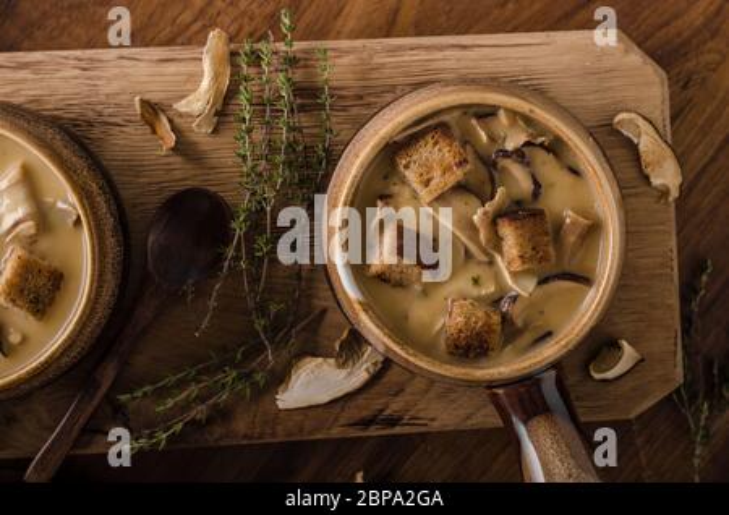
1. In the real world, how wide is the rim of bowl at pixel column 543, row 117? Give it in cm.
Just about 12 centimeters.
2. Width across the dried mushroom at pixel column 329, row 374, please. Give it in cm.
2 centimeters or so.
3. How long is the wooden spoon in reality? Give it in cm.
close to 15 centimeters
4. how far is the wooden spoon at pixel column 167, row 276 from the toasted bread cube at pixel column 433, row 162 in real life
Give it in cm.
Around 13 centimeters.
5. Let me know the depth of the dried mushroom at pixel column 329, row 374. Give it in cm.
Roughly 65 centimeters.
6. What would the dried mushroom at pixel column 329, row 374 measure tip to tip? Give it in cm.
About 5 centimeters.
